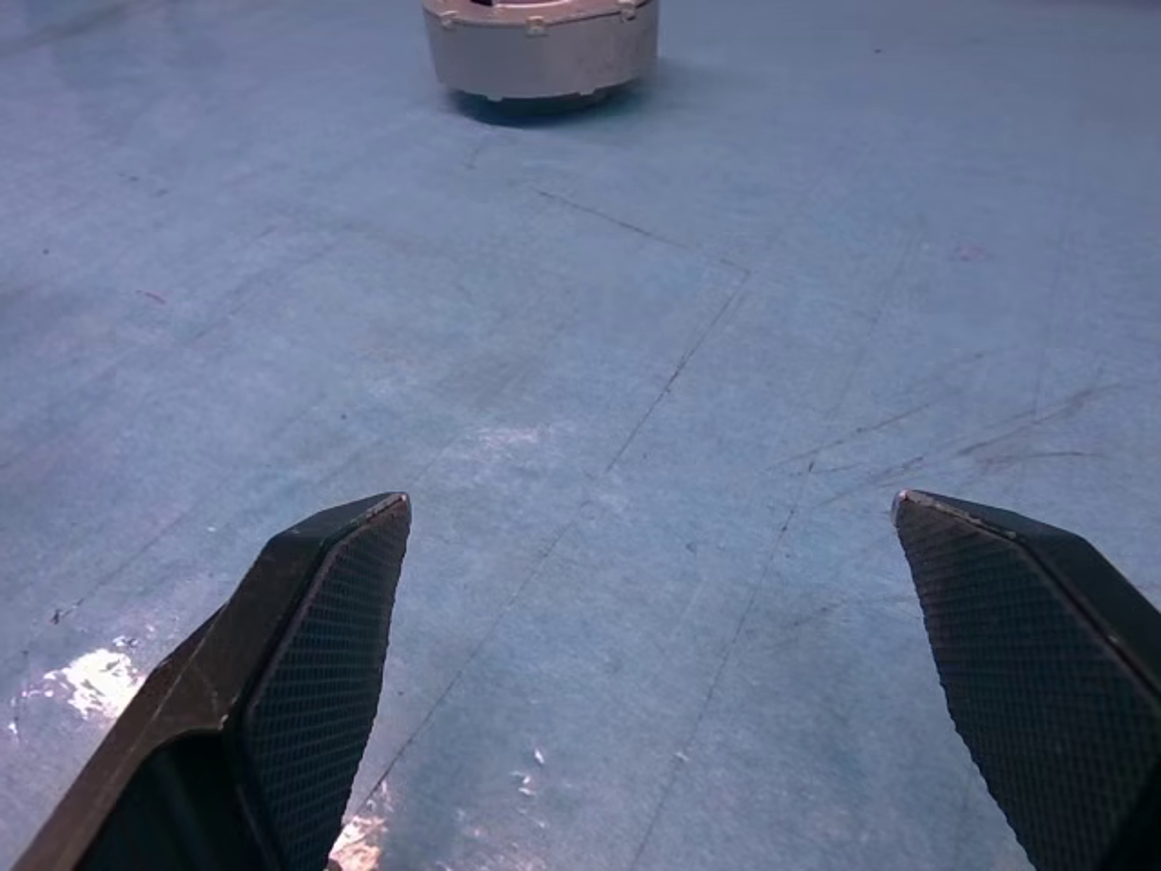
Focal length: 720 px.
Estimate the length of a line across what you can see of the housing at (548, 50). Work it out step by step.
Actual span ≈ 9.0 cm
Edges: (430, 50), (655, 50)
Apparent span = 655 - 430 = 225 px
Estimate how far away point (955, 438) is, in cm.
15.6
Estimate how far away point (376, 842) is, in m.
0.104
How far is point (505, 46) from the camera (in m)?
0.263
